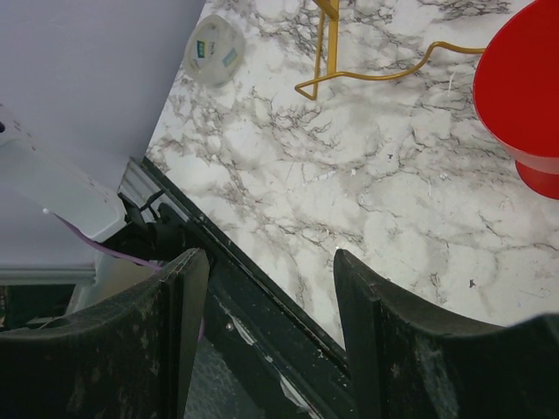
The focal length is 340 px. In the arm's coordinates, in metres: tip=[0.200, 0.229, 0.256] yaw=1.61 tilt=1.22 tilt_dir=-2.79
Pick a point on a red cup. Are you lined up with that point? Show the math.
Red cup: pixel (517, 73)
Where the gripper would land if lowered straight down: (436, 275)
Offset right in the picture ~ 0.096 m
Offset up in the picture ~ 0.098 m
Picture right, in the arm's axes = (cos(yaw), sin(yaw)) = (cos(1.61), sin(1.61)) = (-0.039, 0.999)
Picture up, in the arm's axes = (-sin(yaw), cos(yaw)) = (-0.999, -0.039)
Move = offset right * picture right + offset up * picture up = 0.096 * (-0.039, 0.999) + 0.098 * (-0.999, -0.039) = (-0.102, 0.092) m
New position = tip + move = (0.200, 0.229) + (-0.102, 0.092) = (0.098, 0.321) m
Length of the move = sqrt((-0.102)**2 + 0.092**2) = 0.137 m
Lined up (within 0.02 m)? 0.137 >= 0.02, so no
